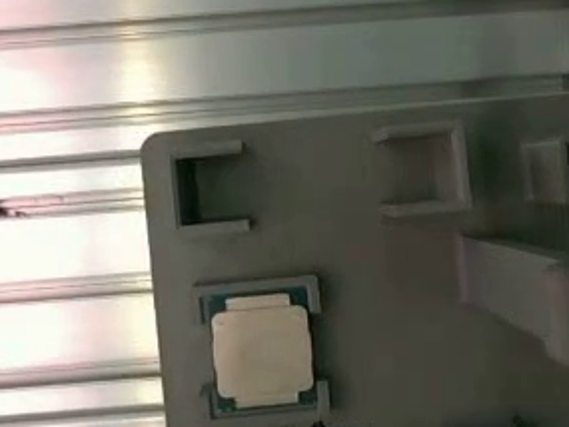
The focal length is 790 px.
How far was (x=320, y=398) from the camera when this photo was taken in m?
0.358

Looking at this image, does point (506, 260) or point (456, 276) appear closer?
point (506, 260)

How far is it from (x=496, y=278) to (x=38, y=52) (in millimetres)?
228

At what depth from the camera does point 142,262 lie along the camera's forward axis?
371mm

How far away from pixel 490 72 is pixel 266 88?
106mm

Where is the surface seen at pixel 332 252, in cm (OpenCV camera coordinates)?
(2.2, 1.8, 36.7)

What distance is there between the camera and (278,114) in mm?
370

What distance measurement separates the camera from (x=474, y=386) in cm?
37.3

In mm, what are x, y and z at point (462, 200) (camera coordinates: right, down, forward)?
(74, -6, 329)

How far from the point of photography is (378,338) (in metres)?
0.370

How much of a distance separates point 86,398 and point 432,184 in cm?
18.9

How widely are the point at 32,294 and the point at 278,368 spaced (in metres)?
0.120

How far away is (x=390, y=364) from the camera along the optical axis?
0.371m

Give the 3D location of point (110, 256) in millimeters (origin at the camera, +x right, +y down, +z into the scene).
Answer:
(-81, 20, 371)

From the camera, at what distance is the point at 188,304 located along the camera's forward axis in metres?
0.364

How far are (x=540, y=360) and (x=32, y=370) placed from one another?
0.777 ft

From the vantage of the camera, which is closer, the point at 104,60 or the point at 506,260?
the point at 506,260

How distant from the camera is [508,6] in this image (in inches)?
14.62

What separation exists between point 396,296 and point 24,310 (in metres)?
0.173

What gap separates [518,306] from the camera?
0.285m

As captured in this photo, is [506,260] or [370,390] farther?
[370,390]
